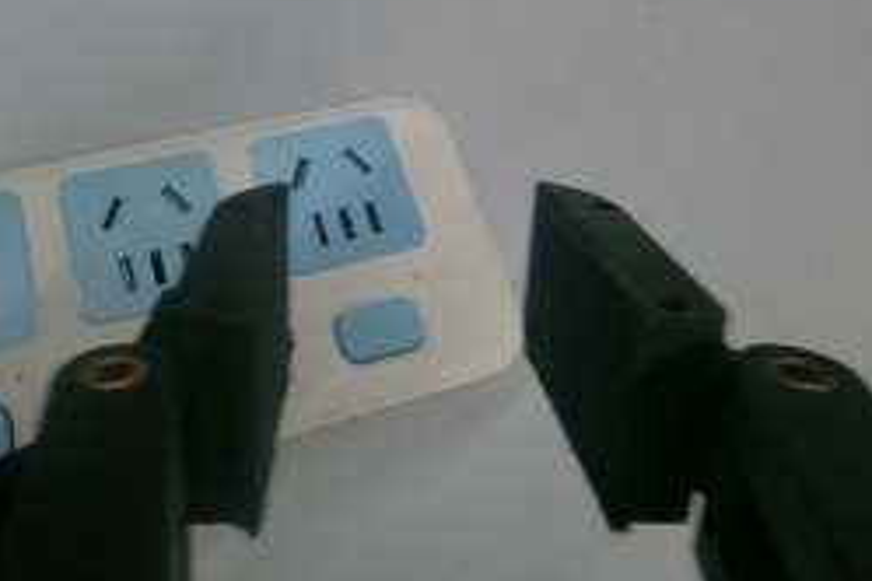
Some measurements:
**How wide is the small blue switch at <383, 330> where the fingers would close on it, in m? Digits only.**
0.012

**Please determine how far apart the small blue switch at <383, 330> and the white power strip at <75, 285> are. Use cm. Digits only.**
6.5

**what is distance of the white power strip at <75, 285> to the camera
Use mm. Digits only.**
156

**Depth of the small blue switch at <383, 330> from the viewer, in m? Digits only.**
0.162

